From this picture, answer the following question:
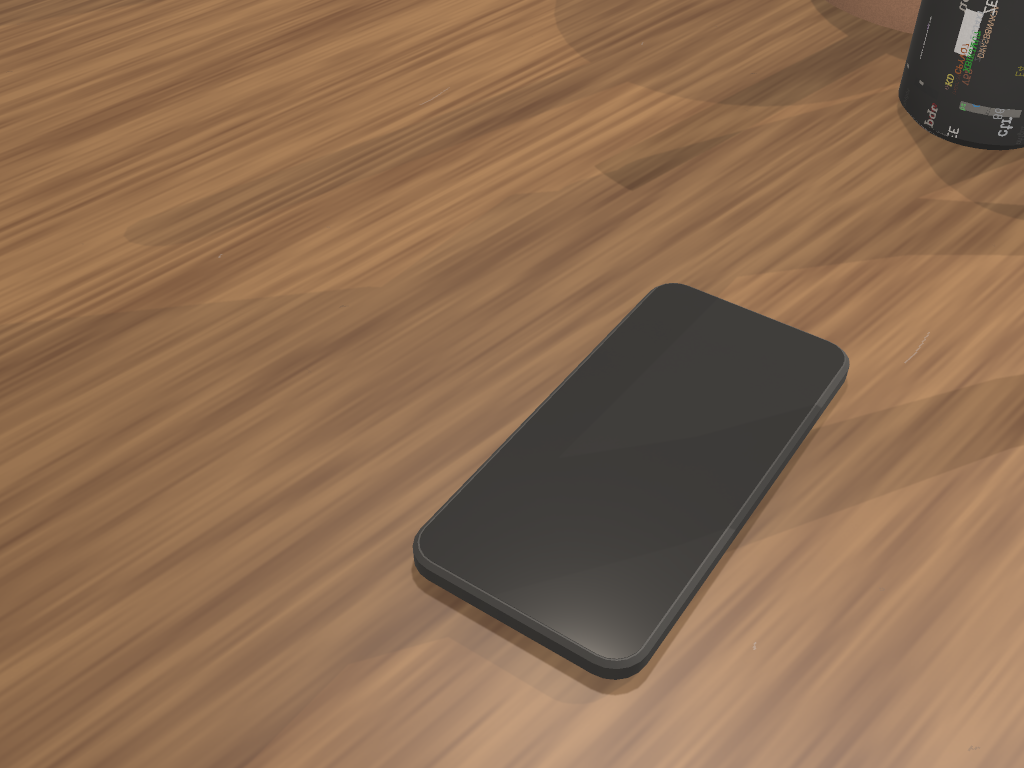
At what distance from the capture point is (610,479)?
1.144 feet

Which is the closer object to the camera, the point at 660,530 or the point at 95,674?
the point at 95,674

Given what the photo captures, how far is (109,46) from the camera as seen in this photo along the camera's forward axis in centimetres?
57.1

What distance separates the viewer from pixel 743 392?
37.7cm

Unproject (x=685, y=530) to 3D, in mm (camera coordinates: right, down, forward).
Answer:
(50, 42, 334)

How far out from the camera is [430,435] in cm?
37.4

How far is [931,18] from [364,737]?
14.82 inches

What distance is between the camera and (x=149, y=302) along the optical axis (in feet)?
1.388

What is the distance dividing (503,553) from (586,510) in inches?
1.15

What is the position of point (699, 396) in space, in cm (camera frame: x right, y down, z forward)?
(6.1, 0.4, 37.6)

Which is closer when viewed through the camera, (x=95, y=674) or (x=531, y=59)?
(x=95, y=674)

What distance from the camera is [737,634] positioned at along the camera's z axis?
31.8 centimetres

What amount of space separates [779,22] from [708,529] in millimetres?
354

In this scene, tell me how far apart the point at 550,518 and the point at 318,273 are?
0.153 metres

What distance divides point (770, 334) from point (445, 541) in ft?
0.466

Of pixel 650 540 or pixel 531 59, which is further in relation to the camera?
pixel 531 59

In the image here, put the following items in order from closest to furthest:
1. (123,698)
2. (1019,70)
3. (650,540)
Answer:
(123,698) < (650,540) < (1019,70)

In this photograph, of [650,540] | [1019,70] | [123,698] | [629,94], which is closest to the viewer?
[123,698]

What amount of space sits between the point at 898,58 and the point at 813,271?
188 millimetres

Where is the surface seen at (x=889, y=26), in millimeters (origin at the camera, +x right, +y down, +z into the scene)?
(192, -182, 589)

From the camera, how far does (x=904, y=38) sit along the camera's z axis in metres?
0.581

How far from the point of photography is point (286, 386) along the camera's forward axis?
0.390 meters

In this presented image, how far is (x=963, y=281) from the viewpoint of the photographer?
1.426 ft
